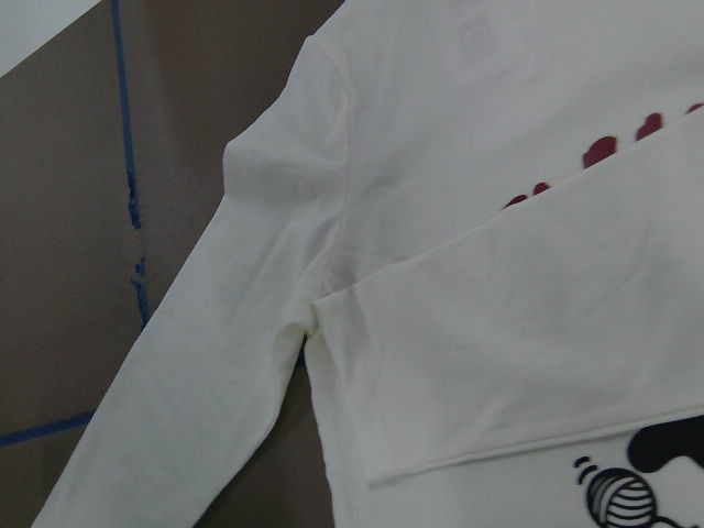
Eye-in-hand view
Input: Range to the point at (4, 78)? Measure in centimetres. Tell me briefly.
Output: Close to 57.7 centimetres.
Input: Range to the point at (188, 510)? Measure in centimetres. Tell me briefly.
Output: Close to 36.3 centimetres.
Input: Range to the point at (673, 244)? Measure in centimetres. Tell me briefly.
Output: Close to 25.2 centimetres.
